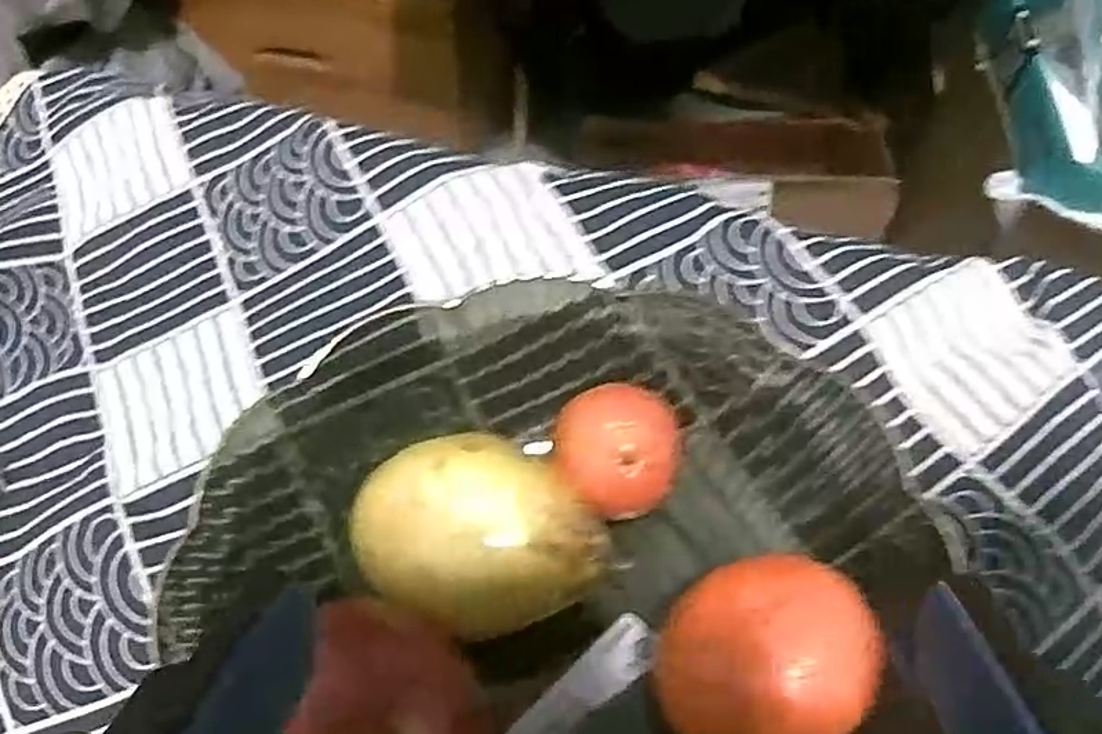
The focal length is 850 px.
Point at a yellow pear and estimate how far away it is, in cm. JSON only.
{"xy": [468, 556], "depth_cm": 23.7}
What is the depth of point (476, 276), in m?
0.340
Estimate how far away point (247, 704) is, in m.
0.086
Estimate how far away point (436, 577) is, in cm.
23.7
